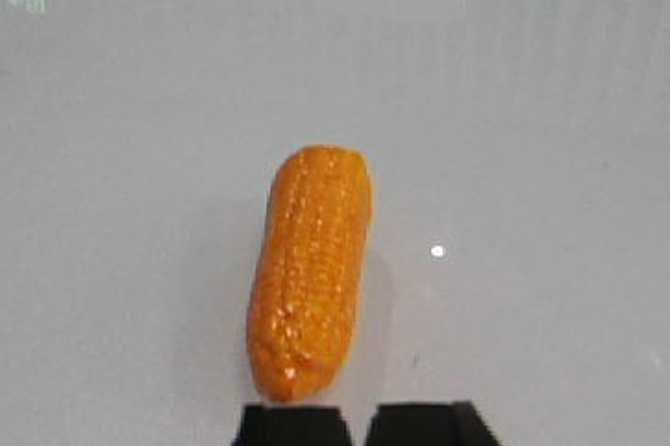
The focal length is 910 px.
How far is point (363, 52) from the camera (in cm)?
59.0
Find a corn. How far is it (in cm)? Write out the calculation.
Position in the image: (300, 322)
Opposite edges: (258, 266), (357, 281)
Span in the image = √((357 - 258)² + (281 - 266)²) = 100 px
True span ≈ 3.8 cm
Distance = focal length · true span / span in the image = 910 · 3.8 / 100 = 34.6 cm
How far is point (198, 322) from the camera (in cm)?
36.6
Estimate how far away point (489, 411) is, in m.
0.332
